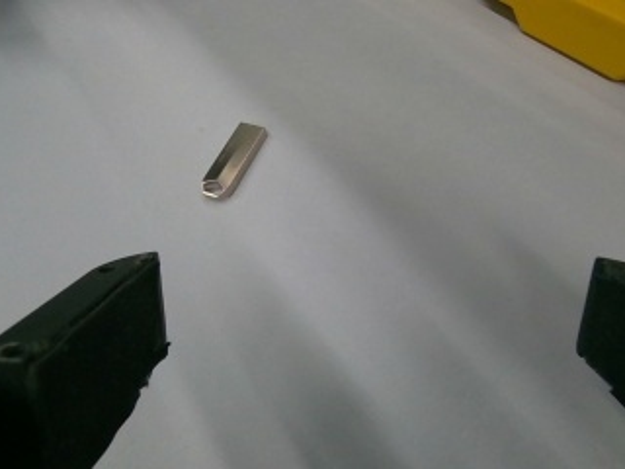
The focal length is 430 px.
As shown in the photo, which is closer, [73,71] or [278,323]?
[278,323]

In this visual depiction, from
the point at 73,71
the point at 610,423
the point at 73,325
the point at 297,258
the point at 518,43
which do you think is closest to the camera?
the point at 73,325

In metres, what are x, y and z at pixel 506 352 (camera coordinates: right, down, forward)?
(0.059, 0.036, 0.127)

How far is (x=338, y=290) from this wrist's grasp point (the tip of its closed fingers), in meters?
0.034

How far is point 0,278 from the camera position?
16.3cm

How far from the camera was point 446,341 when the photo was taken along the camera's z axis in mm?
131

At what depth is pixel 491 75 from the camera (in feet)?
0.615

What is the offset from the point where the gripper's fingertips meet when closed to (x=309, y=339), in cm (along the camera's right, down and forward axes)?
(-1.4, 2.7, 2.4)

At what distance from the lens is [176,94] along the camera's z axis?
0.205 meters

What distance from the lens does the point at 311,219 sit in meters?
0.159

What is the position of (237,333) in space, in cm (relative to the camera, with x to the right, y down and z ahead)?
(-2.4, 3.2, 14.0)

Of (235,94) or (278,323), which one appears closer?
(278,323)

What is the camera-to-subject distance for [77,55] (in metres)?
0.230

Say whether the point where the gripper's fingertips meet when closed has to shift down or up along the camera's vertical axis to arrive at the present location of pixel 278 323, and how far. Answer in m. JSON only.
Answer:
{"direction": "down", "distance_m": 0.023}

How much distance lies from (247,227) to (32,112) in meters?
0.135

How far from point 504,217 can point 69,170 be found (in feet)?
0.591

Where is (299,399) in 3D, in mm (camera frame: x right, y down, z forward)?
(-4, 49, 127)

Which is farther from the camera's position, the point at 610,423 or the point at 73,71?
the point at 73,71

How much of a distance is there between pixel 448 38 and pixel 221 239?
0.480ft

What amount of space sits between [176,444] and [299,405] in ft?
0.123

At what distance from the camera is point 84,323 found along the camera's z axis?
6.3 centimetres

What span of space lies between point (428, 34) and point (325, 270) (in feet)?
0.448

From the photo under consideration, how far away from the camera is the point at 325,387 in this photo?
5.04 inches

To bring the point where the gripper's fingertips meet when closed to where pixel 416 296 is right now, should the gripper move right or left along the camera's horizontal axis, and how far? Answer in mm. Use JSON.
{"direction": "right", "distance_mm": 22}

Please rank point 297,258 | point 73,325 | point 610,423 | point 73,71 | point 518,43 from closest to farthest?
point 73,325 → point 610,423 → point 297,258 → point 518,43 → point 73,71

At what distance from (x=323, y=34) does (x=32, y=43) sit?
165mm

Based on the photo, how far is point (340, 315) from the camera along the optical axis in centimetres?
13.9
